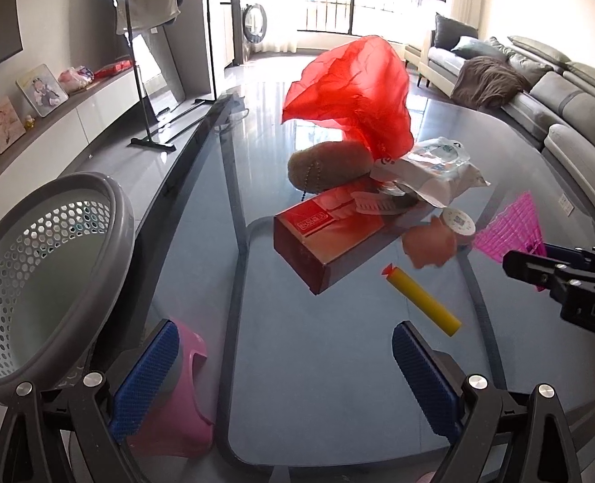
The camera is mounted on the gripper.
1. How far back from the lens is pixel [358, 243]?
17.5 cm
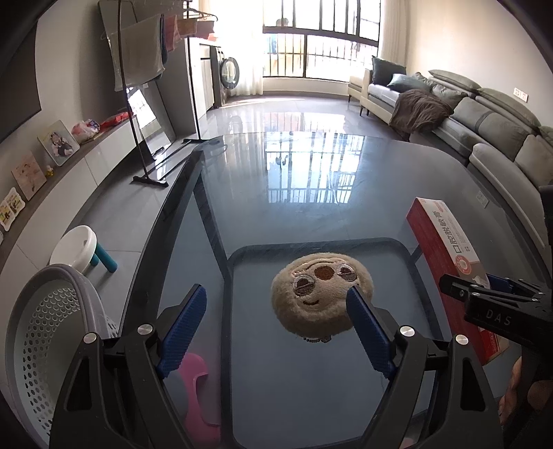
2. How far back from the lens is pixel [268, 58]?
246.7 cm
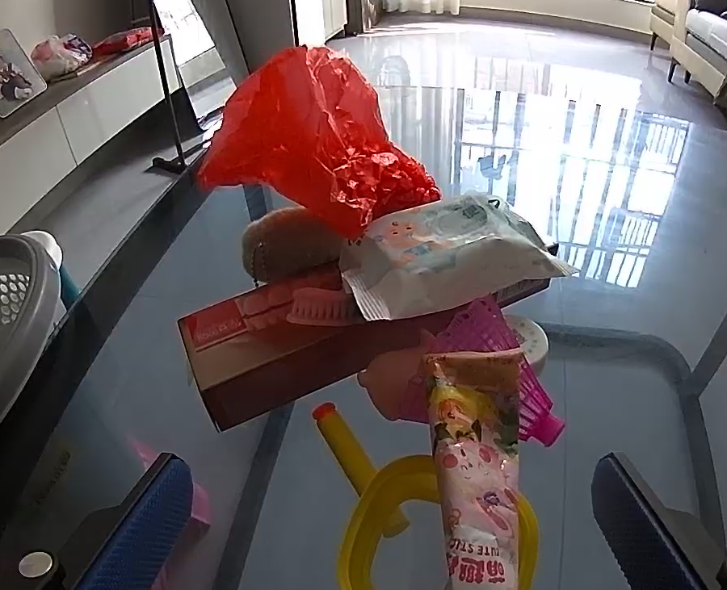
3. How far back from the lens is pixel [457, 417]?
17.5 cm
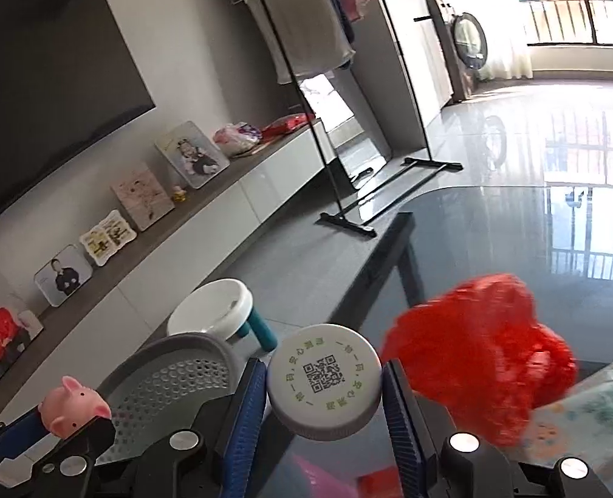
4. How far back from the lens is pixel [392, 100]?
176.8 cm
